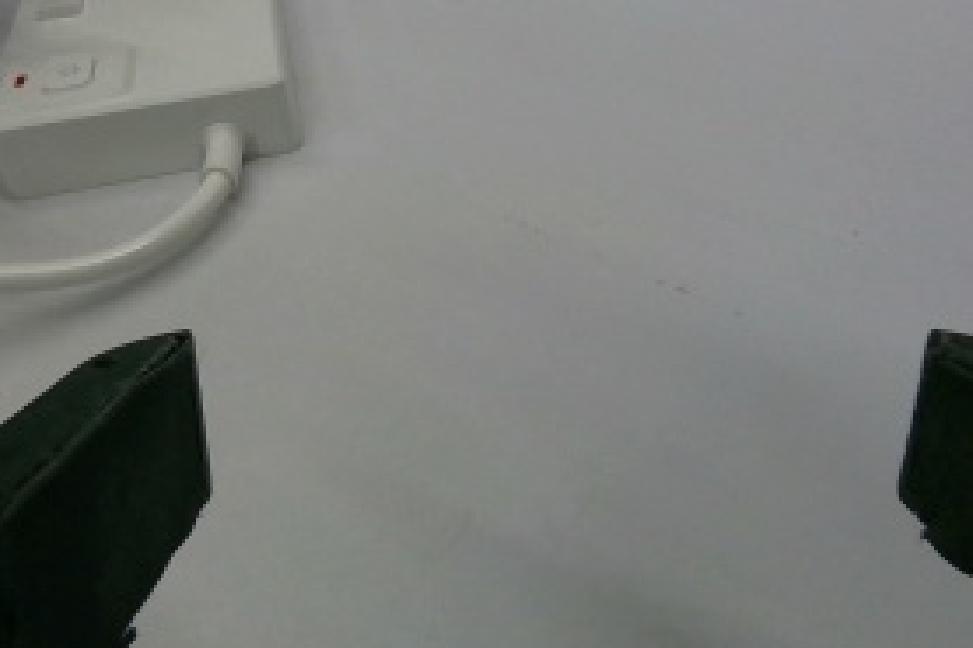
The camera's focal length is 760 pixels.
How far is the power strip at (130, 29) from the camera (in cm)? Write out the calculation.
True size: about 8.4 cm
Edges: (6, 50), (275, 5)
Size in pixels = sqrt((275 - 6)^2 + (50 - 5)^2) = 273 px
Depth = focal length * true size / size in pixels = 760 * 8.4 / 273 = 23.4 cm
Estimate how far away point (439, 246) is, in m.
0.202
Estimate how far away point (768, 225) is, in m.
0.203
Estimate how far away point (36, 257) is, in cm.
20.6
